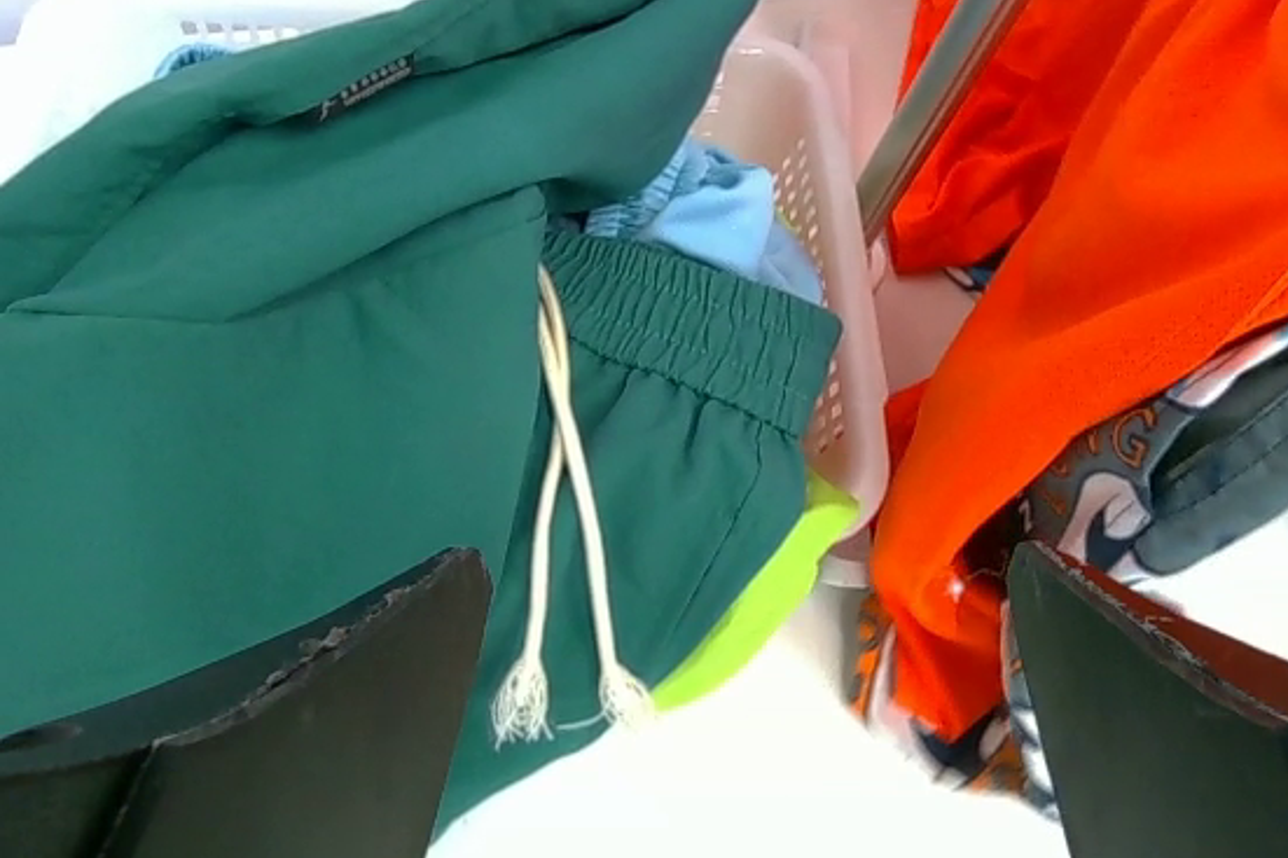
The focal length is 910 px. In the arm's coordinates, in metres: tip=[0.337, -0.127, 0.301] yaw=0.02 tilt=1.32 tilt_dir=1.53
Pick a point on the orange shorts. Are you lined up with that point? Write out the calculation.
Orange shorts: at (1258, 68)
Spot straight below the gripper: (636, 731)
Gap right in the picture: about 0.142 m
Gap up in the picture: about 0.145 m
Picture right, in the arm's axes = (cos(yaw), sin(yaw)) = (cos(0.02), sin(0.02)) = (1.000, 0.020)
Picture up, in the arm's axes = (-sin(yaw), cos(yaw)) = (-0.020, 1.000)
Move = gap right * picture right + gap up * picture up = 0.142 * (1.000, 0.020) + 0.145 * (-0.020, 1.000) = (0.139, 0.148) m
Goal = tip + move = (0.337, -0.127) + (0.139, 0.148) = (0.476, 0.021) m
Distance to move = sqrt(0.139^2 + 0.148^2) = 0.203 m
Lined up (within 0.02 m)? 0.203 >= 0.02, so no
